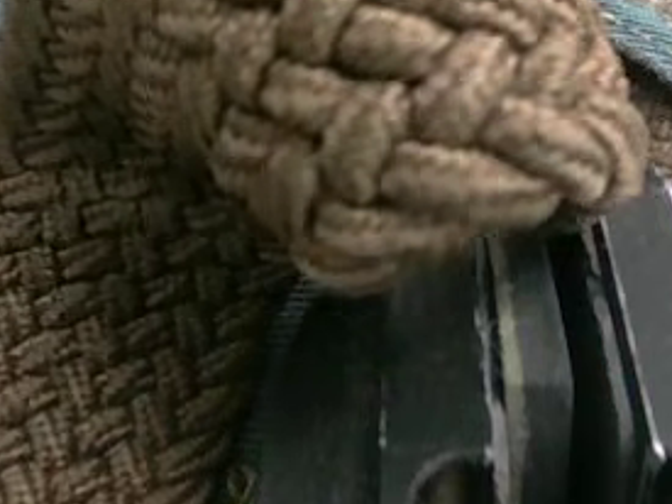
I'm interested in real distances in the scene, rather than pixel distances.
distance between pixel (x=243, y=351) and pixel (x=423, y=402) - 2 centimeters
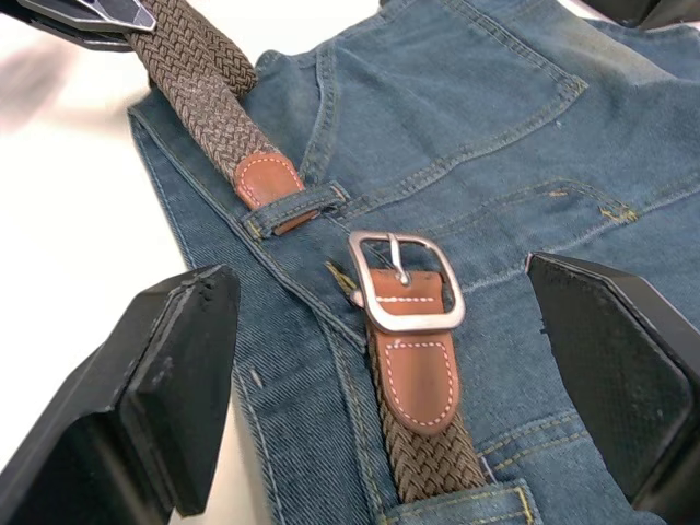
distance between pixel (x=242, y=502) and the silver buckle seen at (x=406, y=281) - 9 centimeters
